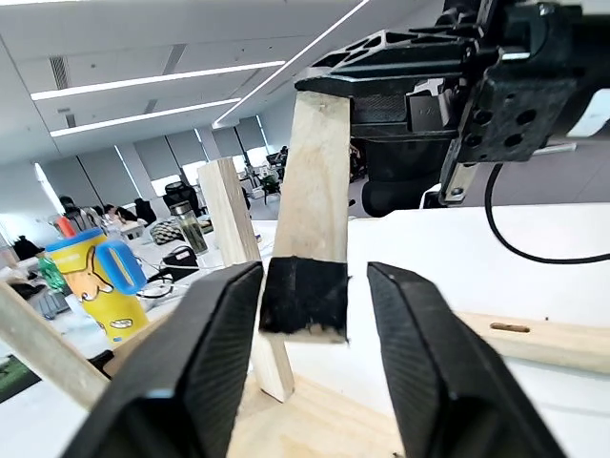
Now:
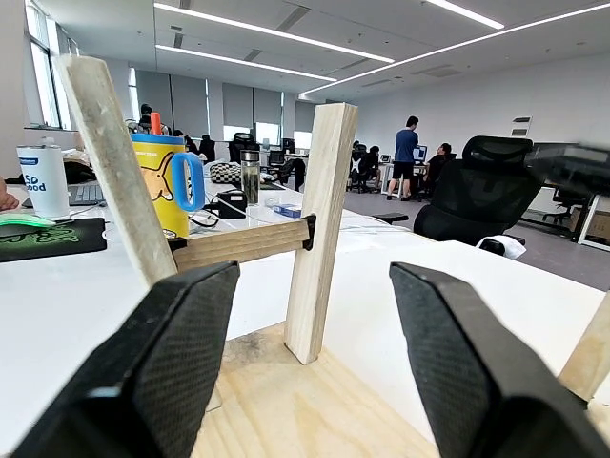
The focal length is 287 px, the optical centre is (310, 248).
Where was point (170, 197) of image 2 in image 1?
[109, 289]
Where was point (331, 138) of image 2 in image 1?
[219, 194]
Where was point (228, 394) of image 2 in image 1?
out of view
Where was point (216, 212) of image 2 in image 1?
[169, 276]
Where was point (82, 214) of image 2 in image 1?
hidden
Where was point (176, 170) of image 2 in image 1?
[105, 260]
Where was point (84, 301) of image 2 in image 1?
[63, 430]
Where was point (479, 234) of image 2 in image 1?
[420, 190]
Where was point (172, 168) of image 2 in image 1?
[100, 260]
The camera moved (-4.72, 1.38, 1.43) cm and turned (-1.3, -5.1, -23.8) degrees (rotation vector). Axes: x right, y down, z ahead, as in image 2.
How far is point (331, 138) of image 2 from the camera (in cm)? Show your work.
Same point in image 1: (219, 194)
Lens distortion: small
Corrected for the turn = (219, 194) rotated by (1.3, 5.1, 23.8) degrees = (275, 162)
Shift in x = 275 - 331 = -56 px
Pixels from centre = 275 - 310 = -35 px
Depth = (focal length * move right - pixels from centre * move ahead) / shift = (287 * (-4.72) - (-35) * 1.43) / (-56) = (-1354.64 - (-50.05)) / (-56) = -1304.59 / (-56) = 23.3 cm
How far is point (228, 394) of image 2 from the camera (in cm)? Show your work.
Same point in image 1: out of view, so can't triangulate
Depth by eye: about 21.4 cm
